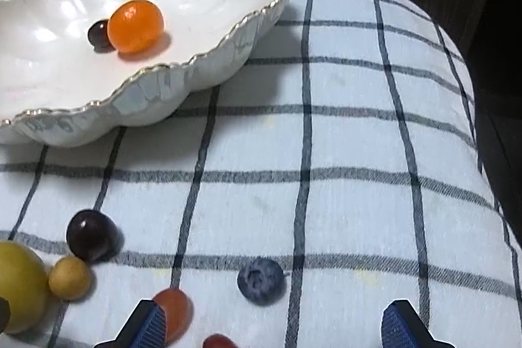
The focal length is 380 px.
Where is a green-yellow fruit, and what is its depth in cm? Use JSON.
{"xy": [9, 271], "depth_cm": 14.5}
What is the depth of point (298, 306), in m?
0.170
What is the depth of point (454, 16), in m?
0.640
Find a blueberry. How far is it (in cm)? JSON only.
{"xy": [260, 279], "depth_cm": 16.6}
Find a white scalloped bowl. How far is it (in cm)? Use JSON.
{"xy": [33, 78], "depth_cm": 26.5}
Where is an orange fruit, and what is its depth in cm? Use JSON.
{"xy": [136, 23], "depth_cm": 24.5}
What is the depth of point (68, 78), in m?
0.263
